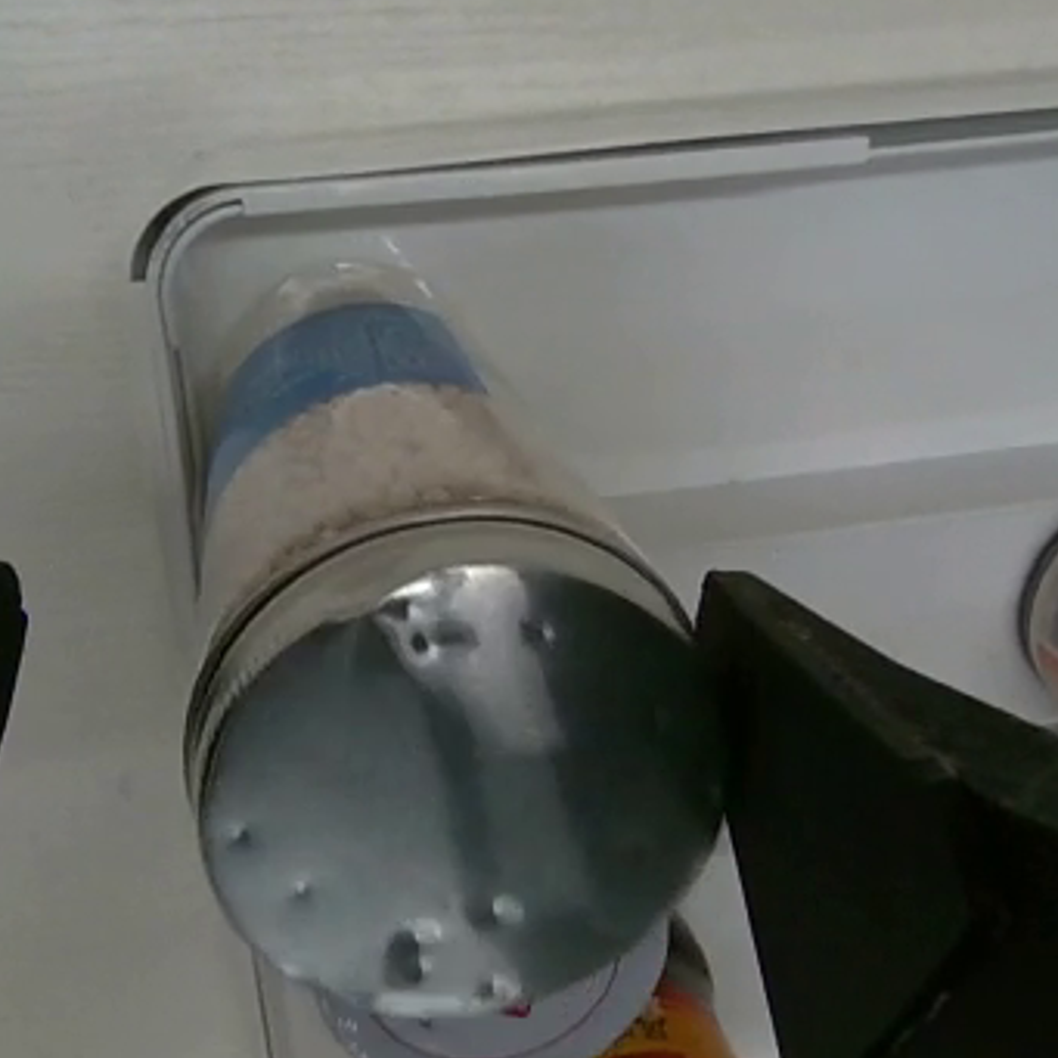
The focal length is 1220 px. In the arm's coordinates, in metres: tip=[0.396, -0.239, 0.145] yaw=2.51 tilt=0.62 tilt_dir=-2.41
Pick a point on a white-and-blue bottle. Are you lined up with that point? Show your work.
White-and-blue bottle: at (361, 482)
Spot straight below the gripper: (351, 595)
Gap right in the image ≈ 0.002 m
Gap up in the image ≈ 0.015 m
Image right, in the arm's axes = (cos(yaw), sin(yaw)) = (cos(2.51), sin(2.51)) = (-0.807, 0.590)
Image up, in the arm's axes = (-sin(yaw), cos(yaw)) = (-0.590, -0.807)
Move = gap right · image right + gap up · image up = 0.002 · (-0.807, 0.590) + 0.015 · (-0.590, -0.807) = (-0.010, -0.011) m
Target = tip + move = (0.396, -0.239) + (-0.010, -0.011) = (0.386, -0.250) m
Distance to move = √((-0.010)² + (-0.011)²) = 0.015 m
Lined up (within 0.02 m)? 0.015 < 0.02, so yes
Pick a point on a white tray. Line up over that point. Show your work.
White tray: at (730, 169)
Spot straight below the gripper: (351, 595)
Gap right in the image ≈ 0.077 m
Gap up in the image ≈ 0.047 m
Image right, in the arm's axes = (cos(yaw), sin(yaw)) = (cos(2.51), sin(2.51)) = (-0.807, 0.590)
Image up, in the arm's axes = (-sin(yaw), cos(yaw)) = (-0.590, -0.807)
Move = gap right · image right + gap up · image up = 0.077 · (-0.807, 0.590) + 0.047 · (-0.590, -0.807) = (-0.090, 0.008) m
Target = tip + move = (0.396, -0.239) + (-0.090, 0.008) = (0.306, -0.231) m
Distance to move = √((-0.090)² + 0.008²) = 0.090 m
Lined up to begin with (within 0.02 m)? 0.090 ≥ 0.02, so no
